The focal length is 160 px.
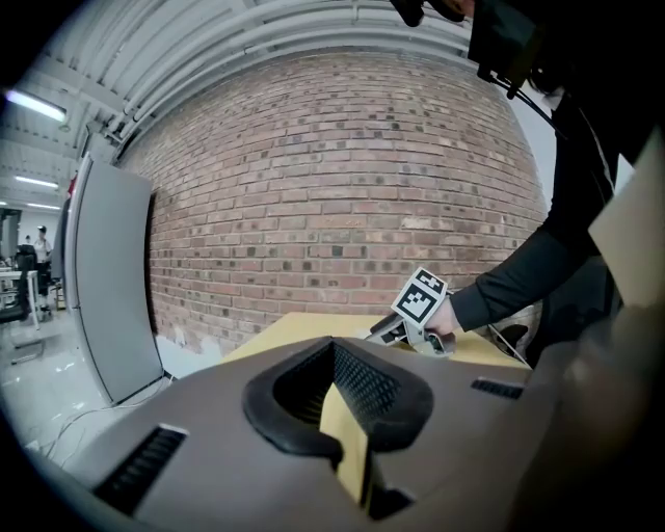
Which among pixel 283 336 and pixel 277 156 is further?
pixel 277 156

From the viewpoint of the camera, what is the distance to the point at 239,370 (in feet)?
0.20

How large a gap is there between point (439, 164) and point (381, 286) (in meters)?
0.61

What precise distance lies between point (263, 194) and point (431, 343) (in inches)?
30.90

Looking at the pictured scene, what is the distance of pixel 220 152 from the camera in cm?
67.7

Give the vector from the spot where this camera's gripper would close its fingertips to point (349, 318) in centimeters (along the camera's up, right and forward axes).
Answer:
(-15.0, 5.9, 44.5)

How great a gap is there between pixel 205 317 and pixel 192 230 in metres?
0.49

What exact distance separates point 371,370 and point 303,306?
600 mm

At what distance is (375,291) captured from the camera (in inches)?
23.66

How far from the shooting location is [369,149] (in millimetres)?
590

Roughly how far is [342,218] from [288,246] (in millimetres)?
249

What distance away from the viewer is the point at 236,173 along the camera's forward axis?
66.3cm

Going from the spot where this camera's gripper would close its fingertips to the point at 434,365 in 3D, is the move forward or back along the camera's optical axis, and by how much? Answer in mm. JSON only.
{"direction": "back", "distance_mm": 50}

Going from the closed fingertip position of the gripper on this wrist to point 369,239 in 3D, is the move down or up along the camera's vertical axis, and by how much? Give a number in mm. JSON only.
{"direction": "up", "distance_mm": 146}

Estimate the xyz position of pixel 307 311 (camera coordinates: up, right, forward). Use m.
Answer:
(-0.200, -0.101, 0.633)

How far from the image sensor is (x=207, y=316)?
699 millimetres

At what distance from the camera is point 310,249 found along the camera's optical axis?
0.63 m

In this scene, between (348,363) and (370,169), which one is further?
(370,169)

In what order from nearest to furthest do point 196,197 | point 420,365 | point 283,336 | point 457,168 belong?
point 420,365 → point 283,336 → point 457,168 → point 196,197

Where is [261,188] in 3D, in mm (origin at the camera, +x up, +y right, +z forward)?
(343, -321, 648)

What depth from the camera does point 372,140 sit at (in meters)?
0.59

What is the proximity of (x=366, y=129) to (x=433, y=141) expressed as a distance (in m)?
0.33

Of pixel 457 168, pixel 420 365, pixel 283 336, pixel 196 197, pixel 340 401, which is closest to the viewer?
pixel 420 365

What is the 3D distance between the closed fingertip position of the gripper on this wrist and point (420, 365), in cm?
6.0

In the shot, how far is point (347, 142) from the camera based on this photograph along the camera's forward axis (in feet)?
1.97

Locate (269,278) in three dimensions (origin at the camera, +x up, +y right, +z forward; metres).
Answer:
(-0.069, -0.266, 0.649)

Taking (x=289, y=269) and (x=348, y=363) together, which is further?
(x=289, y=269)
